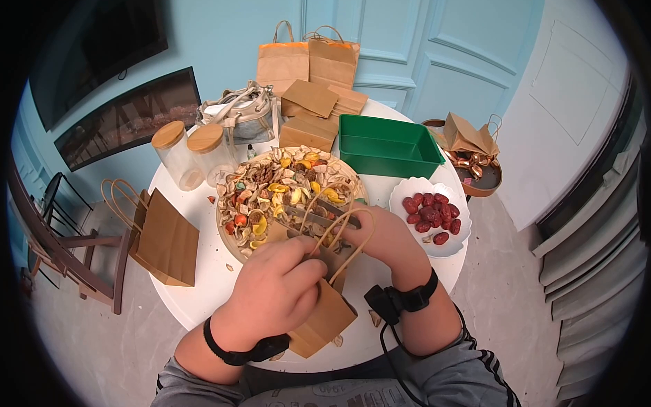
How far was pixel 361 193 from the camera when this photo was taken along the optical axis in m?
0.415

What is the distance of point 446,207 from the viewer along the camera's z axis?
38.7cm

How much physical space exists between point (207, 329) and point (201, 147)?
0.327 m

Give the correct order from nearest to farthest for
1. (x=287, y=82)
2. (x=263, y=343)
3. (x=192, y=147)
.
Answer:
(x=263, y=343) < (x=192, y=147) < (x=287, y=82)

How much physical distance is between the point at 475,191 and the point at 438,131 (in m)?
0.338

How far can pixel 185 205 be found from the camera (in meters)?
0.424

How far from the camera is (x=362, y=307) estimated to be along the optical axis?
327 millimetres

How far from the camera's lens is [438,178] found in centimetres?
51.5

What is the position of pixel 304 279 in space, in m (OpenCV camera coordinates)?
(-0.018, 0.068, 0.180)

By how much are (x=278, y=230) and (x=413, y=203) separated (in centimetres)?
27.9

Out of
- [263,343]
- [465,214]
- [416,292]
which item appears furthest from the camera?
[465,214]

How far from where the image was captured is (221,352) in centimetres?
18.2

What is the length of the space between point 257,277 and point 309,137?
0.348 meters

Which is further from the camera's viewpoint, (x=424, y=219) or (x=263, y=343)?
(x=424, y=219)

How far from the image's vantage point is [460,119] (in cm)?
74.1

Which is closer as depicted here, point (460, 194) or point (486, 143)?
point (460, 194)

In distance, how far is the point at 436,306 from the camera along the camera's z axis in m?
0.247

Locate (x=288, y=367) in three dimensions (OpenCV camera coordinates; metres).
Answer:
(-0.062, 0.265, 0.263)

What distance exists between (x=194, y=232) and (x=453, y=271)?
535 millimetres

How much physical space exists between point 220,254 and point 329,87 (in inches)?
24.28

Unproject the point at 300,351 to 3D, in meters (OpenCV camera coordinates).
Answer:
(-0.036, 0.211, 0.247)

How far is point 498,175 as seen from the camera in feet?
2.473
